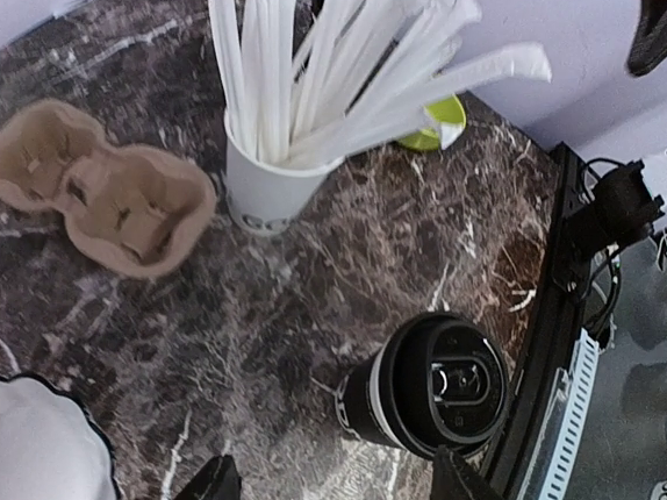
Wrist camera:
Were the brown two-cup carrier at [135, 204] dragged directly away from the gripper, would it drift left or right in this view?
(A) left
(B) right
(A) left
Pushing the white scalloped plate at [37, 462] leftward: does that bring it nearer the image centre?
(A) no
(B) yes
(A) no
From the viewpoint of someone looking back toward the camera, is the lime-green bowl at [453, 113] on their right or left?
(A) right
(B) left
(B) left
